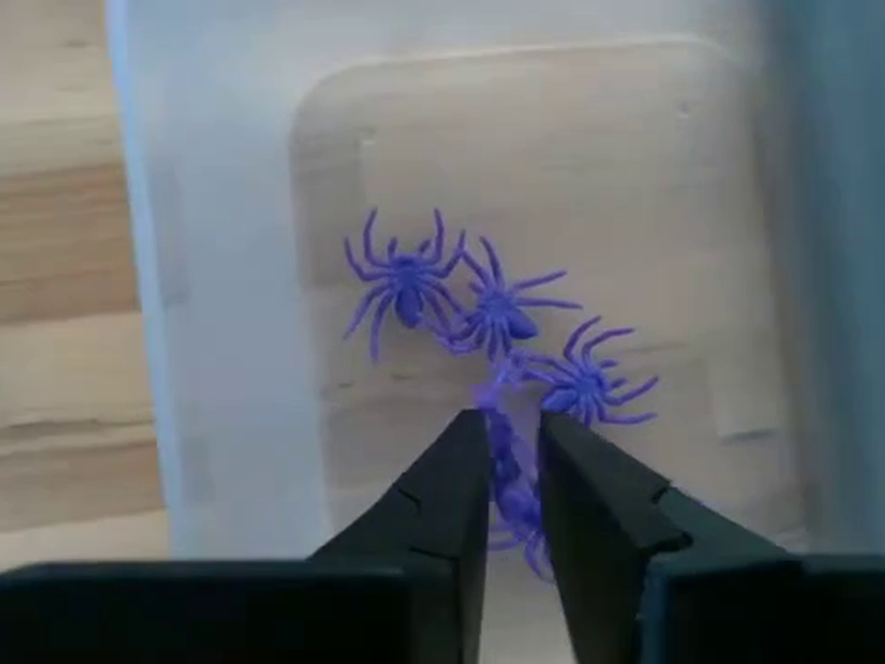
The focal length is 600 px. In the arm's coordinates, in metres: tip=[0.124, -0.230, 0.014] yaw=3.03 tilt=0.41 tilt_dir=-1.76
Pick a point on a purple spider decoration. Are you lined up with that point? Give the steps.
Purple spider decoration: pixel (495, 323)
Spot straight below the gripper: (506, 420)
Gap right in the image ~ -0.002 m
Gap up in the image ~ 0.022 m
Image right, in the arm's axes = (cos(yaw), sin(yaw)) = (cos(3.03), sin(3.03)) = (-0.994, 0.111)
Image up, in the arm's axes = (-sin(yaw), cos(yaw)) = (-0.111, -0.994)
Move = gap right * image right + gap up * image up = -0.002 * (-0.994, 0.111) + 0.022 * (-0.111, -0.994) = (0.000, -0.022) m
Goal = tip + move = (0.124, -0.230) + (0.000, -0.022) = (0.124, -0.252) m
Length of the move = sqrt(0.000**2 + (-0.022)**2) = 0.022 m
Lined up (within 0.02 m)? 0.022 >= 0.02, so no
